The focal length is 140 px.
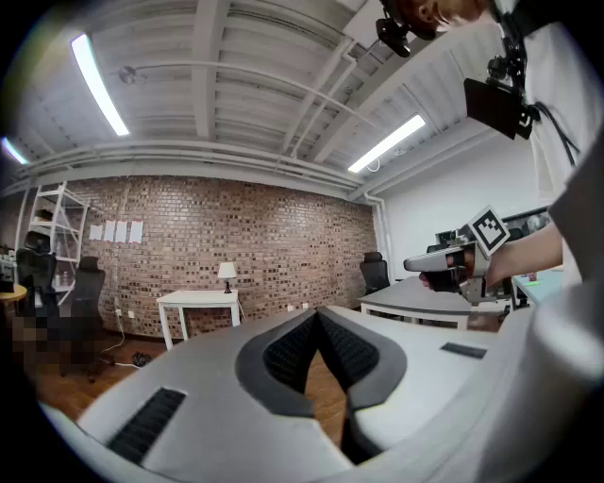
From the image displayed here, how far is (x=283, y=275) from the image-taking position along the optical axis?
203.1cm

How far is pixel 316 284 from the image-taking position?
225.1 centimetres

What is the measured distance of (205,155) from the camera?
1427 mm

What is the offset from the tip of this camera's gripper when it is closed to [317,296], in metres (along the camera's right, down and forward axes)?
(0.119, 0.904, 2.108)

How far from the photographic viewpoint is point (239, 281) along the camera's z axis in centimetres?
173.3

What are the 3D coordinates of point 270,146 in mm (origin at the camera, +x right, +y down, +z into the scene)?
(-633, -1474, 2005)

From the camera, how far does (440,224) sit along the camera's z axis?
1933 mm

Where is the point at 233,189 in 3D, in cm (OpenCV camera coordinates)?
(-112.6, -72.8, 188.9)

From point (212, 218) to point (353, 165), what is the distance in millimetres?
2058

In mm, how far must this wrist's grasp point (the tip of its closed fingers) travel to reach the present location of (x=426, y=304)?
1024

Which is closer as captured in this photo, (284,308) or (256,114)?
(256,114)

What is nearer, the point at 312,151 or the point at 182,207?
the point at 182,207

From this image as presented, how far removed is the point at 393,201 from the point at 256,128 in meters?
2.817

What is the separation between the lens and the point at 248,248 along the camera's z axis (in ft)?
6.134

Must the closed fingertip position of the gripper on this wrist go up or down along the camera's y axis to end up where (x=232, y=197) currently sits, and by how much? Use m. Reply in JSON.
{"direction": "up", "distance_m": 0.644}

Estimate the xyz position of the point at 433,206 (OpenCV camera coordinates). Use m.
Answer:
(2.190, -0.570, 2.012)

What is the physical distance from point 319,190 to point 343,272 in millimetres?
1612

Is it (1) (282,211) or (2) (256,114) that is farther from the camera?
(1) (282,211)

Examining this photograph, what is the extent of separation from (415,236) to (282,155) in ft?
8.768

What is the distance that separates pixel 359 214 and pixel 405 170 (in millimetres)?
1343

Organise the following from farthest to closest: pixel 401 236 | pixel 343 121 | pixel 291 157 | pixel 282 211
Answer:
pixel 401 236 → pixel 282 211 → pixel 291 157 → pixel 343 121

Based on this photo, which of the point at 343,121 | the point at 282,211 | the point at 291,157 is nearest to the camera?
the point at 343,121

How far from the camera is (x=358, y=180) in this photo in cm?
246.6

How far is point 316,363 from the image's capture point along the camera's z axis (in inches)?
45.43

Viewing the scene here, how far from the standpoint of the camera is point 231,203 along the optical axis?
185.2 centimetres

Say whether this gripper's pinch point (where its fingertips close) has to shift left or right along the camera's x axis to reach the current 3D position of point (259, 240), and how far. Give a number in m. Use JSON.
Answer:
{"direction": "left", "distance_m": 0.732}

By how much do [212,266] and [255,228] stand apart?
0.773 m
